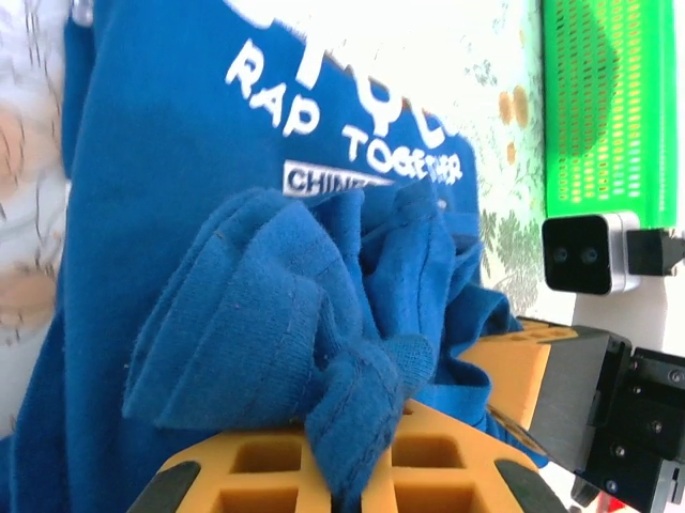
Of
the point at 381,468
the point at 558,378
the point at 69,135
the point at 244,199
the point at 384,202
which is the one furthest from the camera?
the point at 558,378

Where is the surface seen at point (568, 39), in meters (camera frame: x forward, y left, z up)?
(0.400, -0.222, 0.209)

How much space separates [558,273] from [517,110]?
8.14 inches

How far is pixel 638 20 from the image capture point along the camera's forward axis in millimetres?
354

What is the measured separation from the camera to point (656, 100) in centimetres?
34.3

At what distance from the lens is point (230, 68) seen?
0.129 meters

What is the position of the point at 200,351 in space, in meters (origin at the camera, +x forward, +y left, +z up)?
(0.070, 0.023, -0.016)

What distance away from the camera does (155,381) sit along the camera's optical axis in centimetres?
7.1

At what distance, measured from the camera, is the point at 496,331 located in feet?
0.623

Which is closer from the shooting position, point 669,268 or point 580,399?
point 580,399

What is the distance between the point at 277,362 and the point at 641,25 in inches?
17.35

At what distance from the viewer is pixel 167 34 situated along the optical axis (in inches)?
4.54

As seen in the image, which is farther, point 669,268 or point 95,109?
point 669,268

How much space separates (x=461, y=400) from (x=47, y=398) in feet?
0.418

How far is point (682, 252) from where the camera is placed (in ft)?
0.663

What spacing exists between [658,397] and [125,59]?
23.5 cm

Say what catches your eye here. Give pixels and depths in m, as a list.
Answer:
- blue t-shirt (269, 268): 0.076 m

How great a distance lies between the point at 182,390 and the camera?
7.0 centimetres
